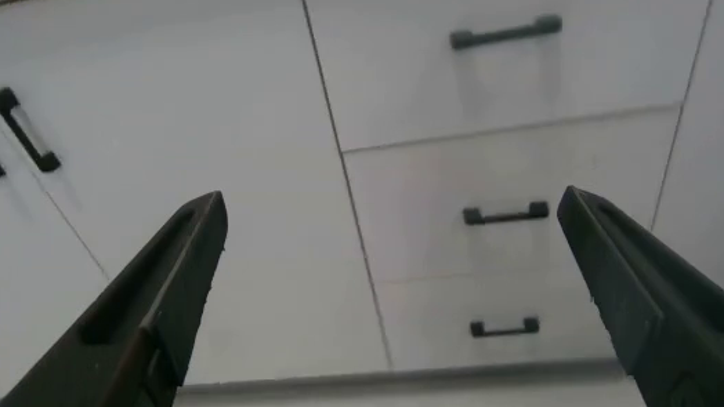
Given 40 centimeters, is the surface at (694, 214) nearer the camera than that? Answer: Nope.
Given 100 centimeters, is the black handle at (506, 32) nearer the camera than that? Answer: Yep.
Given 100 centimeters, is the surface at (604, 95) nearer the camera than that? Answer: Yep.
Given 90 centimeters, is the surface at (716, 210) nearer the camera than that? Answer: Yep.
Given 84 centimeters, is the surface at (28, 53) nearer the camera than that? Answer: Yep.
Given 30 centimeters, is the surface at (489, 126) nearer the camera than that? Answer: Nope.
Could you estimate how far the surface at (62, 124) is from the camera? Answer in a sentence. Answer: It's about 53.7 centimeters away.
